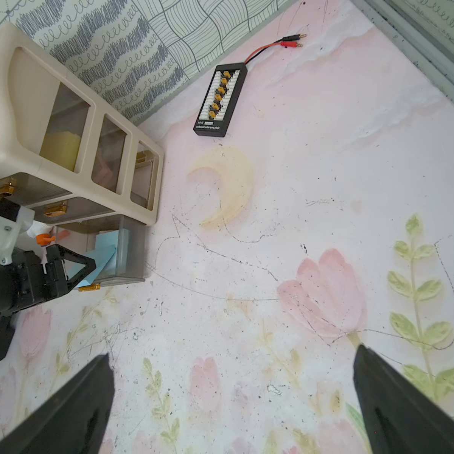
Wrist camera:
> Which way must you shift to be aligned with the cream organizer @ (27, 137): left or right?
left
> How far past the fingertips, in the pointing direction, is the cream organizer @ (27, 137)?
250 millimeters
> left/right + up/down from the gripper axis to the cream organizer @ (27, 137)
left: 247 millimeters, then up: 36 millimeters
